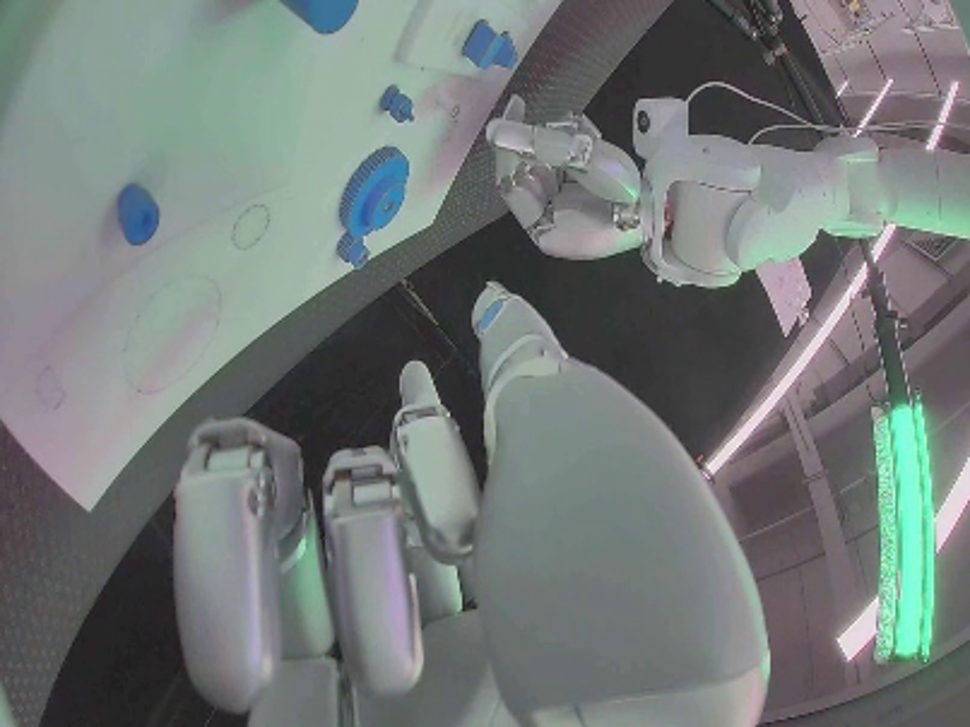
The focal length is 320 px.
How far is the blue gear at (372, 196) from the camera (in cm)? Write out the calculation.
Actual span ≈ 5.7 cm
Edges: (354, 234), (396, 150)
Apparent span = √((396 − 354)² + (234 − 150)²) = 94 px
Depth = focal length × actual span ÷ apparent span = 320 × 5.7 ÷ 94 = 19.4 cm
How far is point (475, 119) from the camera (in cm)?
26.6
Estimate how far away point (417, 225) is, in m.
0.337
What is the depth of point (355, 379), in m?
0.722
